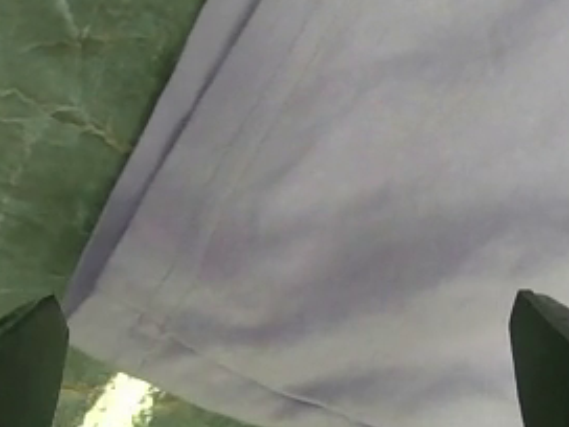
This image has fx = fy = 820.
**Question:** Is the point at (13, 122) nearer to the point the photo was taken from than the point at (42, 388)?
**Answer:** No

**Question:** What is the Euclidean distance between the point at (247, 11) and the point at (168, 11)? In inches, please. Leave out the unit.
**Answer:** 0.8

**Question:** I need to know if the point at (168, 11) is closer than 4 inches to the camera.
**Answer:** No

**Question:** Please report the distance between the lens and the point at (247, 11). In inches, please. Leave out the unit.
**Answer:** 8.2

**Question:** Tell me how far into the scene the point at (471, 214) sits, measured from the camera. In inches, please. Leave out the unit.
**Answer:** 9.4

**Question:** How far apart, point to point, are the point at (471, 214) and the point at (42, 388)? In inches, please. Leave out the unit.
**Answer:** 5.6

